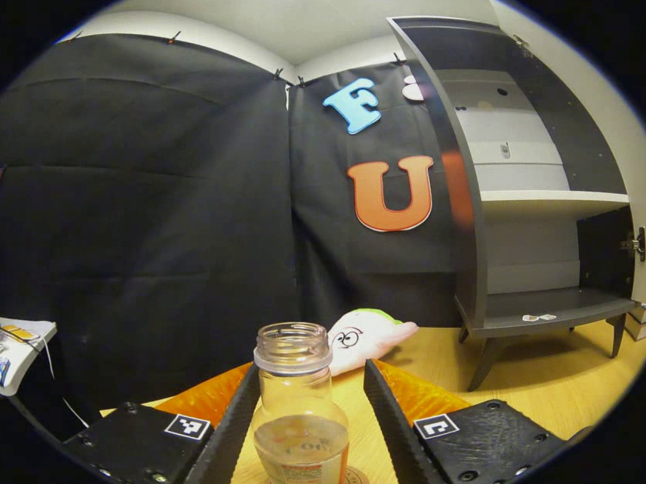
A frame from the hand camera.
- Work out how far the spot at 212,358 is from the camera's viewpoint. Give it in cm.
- 63.8 cm
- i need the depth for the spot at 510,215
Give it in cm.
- 36.5 cm
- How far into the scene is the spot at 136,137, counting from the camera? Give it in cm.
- 49.6 cm
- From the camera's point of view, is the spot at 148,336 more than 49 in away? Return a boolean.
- false
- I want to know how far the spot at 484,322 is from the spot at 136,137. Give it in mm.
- 921 mm
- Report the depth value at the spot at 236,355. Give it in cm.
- 69.0 cm
